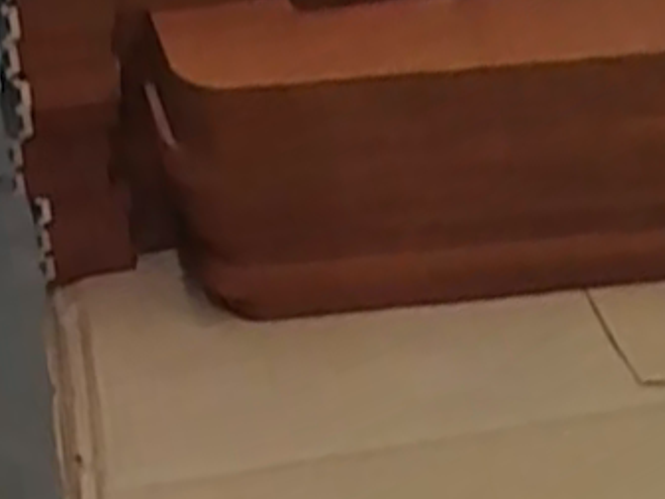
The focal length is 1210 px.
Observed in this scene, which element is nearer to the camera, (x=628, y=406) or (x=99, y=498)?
(x=99, y=498)

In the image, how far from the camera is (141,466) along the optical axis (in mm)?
441

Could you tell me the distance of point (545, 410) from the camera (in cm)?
47.1

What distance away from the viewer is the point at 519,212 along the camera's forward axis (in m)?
0.485

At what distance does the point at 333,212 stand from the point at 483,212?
64 mm

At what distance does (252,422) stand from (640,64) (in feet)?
0.642

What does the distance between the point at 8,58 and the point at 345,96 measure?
0.383 ft

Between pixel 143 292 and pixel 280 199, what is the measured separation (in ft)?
0.308

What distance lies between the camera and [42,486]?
1235mm

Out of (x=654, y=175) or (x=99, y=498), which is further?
(x=654, y=175)

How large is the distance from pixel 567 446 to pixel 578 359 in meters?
0.049

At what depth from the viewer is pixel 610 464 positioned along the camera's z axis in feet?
1.482

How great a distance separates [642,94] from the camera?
45.2cm

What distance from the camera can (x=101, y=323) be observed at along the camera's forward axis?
0.493 m

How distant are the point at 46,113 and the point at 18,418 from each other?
0.904m

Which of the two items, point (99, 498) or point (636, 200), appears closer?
point (99, 498)

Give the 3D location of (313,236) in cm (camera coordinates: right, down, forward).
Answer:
(-0.7, -0.5, 46.4)

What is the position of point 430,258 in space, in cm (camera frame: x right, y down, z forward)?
(4.0, 0.4, 49.3)

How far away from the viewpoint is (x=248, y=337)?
1.607 feet

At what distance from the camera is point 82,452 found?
450mm

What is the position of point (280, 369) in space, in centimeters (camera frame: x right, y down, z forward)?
(-2.1, 4.7, 47.9)
